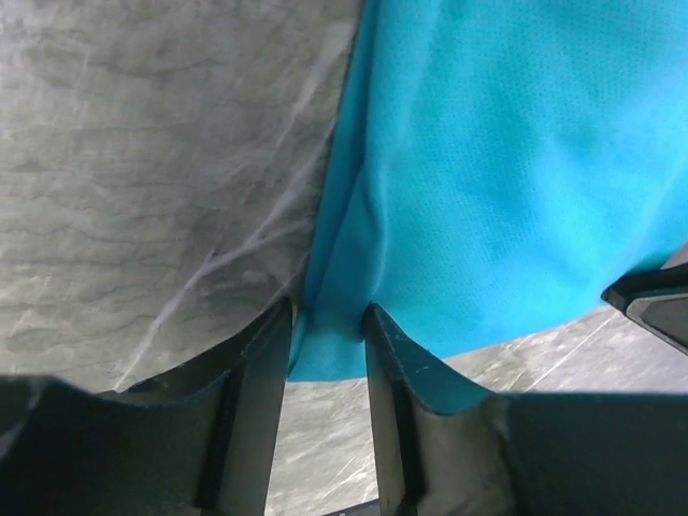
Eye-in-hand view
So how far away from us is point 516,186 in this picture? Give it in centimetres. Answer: approx. 14.5 centimetres
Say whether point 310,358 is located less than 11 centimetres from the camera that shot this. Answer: no
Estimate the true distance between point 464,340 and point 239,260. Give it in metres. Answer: approx. 0.120 metres
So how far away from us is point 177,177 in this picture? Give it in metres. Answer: approx. 0.105 metres
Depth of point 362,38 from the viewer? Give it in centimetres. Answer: approx. 10.2 centimetres
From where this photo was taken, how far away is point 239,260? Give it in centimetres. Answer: approx. 12.9 centimetres
